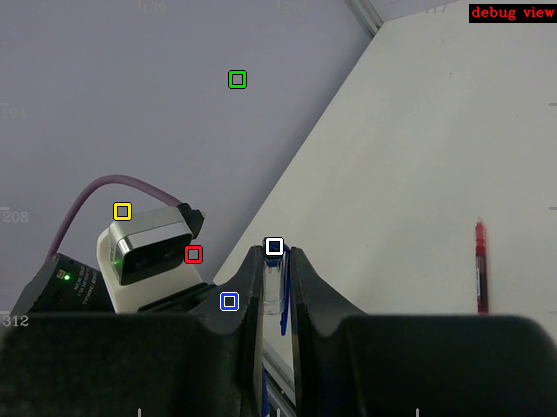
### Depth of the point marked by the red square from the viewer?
~72 centimeters

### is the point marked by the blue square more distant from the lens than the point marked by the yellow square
no

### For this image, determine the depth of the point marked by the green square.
~67 centimeters

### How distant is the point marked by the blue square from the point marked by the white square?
~6 centimeters

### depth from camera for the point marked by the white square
~14 centimeters

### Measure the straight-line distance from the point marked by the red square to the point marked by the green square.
~37 centimeters

